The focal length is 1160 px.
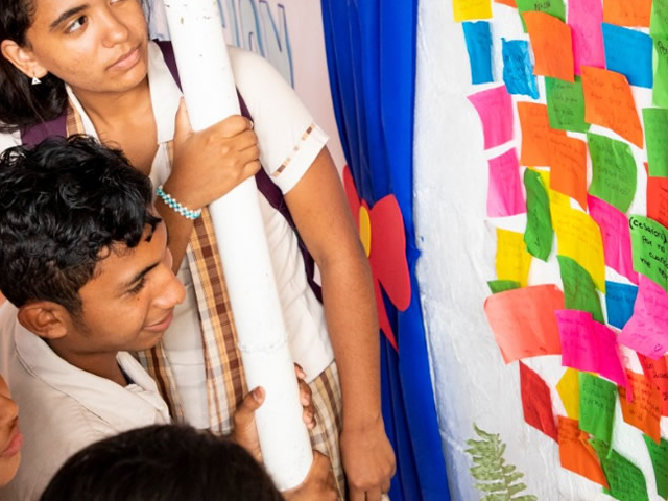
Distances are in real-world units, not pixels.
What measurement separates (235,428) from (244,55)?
47 centimetres

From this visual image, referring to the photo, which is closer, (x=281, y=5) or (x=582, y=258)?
(x=582, y=258)

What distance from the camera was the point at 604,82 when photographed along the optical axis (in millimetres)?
1362

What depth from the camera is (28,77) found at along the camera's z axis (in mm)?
1592

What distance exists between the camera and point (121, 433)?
1066 mm

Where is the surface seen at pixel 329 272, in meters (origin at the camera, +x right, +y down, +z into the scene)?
(-0.01, 0.03, 1.58)

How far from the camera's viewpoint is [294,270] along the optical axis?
164cm

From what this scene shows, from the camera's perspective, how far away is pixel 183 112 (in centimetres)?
147

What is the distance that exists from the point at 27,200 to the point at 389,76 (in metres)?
0.59

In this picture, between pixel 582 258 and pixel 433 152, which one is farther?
pixel 433 152

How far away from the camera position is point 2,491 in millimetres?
1484

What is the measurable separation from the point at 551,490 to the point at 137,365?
2.10 feet

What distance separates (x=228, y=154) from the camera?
4.34ft

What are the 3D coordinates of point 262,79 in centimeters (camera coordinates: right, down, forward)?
(-9, -22, 150)

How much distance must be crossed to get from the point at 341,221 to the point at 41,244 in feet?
1.33

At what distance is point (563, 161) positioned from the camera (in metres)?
1.50

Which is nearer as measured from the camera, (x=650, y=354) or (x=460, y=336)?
(x=650, y=354)

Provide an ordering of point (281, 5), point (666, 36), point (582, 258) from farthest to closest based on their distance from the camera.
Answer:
1. point (281, 5)
2. point (582, 258)
3. point (666, 36)

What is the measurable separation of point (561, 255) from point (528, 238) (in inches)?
3.2

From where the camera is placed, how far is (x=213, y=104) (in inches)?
51.5

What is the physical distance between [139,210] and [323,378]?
0.43 meters

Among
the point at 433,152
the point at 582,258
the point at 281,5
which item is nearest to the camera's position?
the point at 582,258

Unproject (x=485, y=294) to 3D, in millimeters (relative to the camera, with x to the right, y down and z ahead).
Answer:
(230, 67, 1774)
